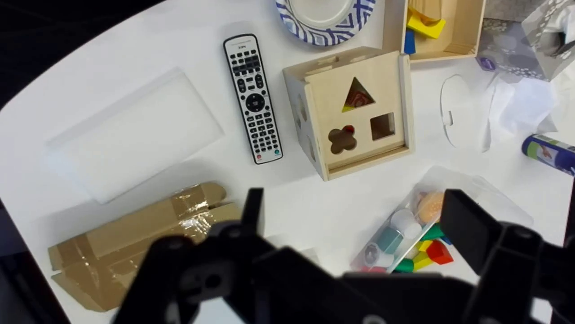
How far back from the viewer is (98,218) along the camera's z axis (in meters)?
0.557

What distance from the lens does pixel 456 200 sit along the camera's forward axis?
14.7 cm

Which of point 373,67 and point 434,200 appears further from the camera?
point 434,200

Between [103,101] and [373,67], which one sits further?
[103,101]

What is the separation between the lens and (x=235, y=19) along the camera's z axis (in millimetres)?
482

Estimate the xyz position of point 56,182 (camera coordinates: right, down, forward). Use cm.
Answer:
(-36.8, 3.0, 52.0)

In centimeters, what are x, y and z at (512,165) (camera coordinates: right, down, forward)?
(47.7, 0.6, 70.5)

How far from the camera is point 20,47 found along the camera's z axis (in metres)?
1.109

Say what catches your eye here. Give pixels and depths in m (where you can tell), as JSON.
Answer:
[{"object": "spray bottle", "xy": [552, 155], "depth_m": 0.643}, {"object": "toy box", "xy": [408, 103], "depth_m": 0.438}, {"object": "lid", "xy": [362, 119], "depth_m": 0.446}, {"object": "cardboard box", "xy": [121, 243], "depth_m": 0.518}, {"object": "plate", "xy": [321, 11]}]

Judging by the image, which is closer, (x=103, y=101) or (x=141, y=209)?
(x=103, y=101)

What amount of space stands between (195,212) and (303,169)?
205 millimetres

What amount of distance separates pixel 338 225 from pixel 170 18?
0.475 metres

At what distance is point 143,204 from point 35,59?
0.944m

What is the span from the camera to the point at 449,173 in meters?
0.667

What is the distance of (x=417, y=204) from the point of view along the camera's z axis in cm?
67.2

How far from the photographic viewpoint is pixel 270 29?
498mm

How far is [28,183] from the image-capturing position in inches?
20.21

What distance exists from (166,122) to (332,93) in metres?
0.266
